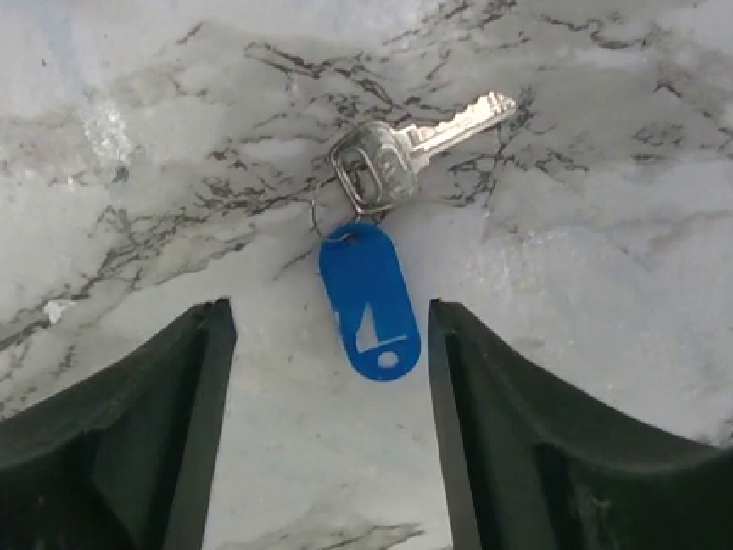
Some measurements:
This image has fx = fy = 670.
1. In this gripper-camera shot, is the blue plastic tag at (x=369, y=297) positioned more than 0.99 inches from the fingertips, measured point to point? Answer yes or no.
Yes.
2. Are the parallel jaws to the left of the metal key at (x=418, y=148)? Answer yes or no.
Yes.
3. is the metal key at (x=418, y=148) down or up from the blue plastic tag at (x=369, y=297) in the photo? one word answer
Up.
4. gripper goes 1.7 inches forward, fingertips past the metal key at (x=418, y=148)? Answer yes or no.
No.
